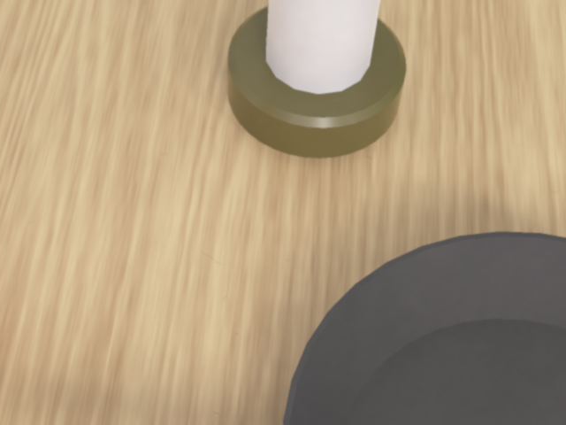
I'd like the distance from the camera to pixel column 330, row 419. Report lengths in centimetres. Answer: 54.6 cm.
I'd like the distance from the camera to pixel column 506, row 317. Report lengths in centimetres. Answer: 59.6 cm.
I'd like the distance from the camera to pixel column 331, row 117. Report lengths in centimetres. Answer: 63.1 cm.
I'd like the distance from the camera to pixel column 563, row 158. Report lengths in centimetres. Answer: 66.8 cm.
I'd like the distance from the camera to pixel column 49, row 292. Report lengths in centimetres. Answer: 59.6 cm.
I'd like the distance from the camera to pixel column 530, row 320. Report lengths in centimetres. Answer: 59.7 cm.
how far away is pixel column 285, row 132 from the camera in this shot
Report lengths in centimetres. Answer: Depth: 64.0 cm.
